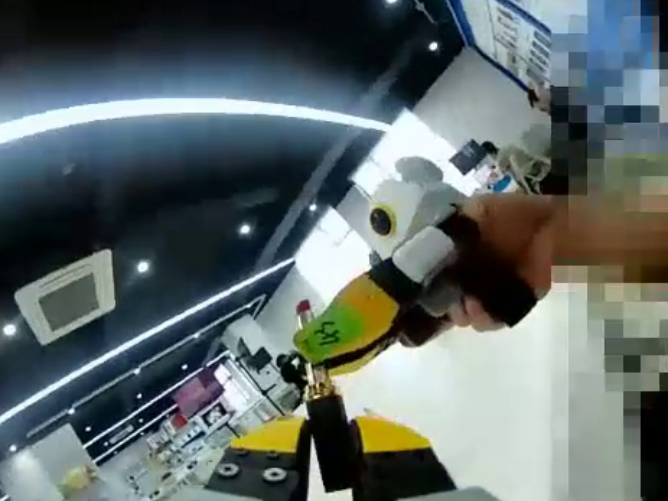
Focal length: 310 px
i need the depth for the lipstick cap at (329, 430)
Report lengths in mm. 96mm
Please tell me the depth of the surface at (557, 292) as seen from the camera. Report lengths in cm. 30.5cm
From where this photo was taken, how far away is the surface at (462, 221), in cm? 18.5cm
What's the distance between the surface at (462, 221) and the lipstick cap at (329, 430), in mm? 149mm
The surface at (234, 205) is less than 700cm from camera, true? yes
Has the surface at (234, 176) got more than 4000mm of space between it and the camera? no
